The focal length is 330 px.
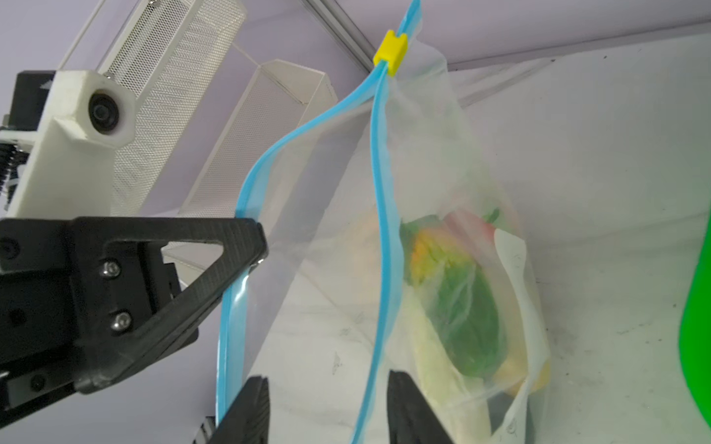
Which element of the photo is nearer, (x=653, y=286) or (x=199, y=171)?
(x=653, y=286)

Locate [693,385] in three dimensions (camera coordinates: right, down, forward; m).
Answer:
(0.179, 0.081, 0.200)

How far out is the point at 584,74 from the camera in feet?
1.329

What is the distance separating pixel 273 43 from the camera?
545 millimetres

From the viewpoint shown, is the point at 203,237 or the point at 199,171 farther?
the point at 199,171

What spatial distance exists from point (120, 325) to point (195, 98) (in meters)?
0.312

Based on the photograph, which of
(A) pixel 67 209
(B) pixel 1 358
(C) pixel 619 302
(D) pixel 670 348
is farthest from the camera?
(C) pixel 619 302

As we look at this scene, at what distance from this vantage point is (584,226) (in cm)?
34.7

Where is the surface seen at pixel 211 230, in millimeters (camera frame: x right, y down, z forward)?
(-62, 3, 137)

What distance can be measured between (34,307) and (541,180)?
43.6 cm

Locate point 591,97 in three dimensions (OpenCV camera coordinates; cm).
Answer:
(26.3, -13.2, 39.0)

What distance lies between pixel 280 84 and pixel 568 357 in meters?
0.502

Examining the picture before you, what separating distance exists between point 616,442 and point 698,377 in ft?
0.374

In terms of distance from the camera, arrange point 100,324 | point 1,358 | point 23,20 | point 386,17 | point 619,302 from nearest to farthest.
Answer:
point 1,358
point 100,324
point 619,302
point 23,20
point 386,17

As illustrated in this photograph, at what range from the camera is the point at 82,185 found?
156mm

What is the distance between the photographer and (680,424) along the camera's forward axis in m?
0.265

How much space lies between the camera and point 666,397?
273 millimetres

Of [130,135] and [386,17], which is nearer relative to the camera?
[130,135]

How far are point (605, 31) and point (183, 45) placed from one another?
19.41 inches

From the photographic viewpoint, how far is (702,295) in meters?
0.208

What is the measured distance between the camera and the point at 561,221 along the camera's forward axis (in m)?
0.362

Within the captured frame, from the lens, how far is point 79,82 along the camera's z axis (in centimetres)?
14.1

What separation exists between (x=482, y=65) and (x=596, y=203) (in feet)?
0.918
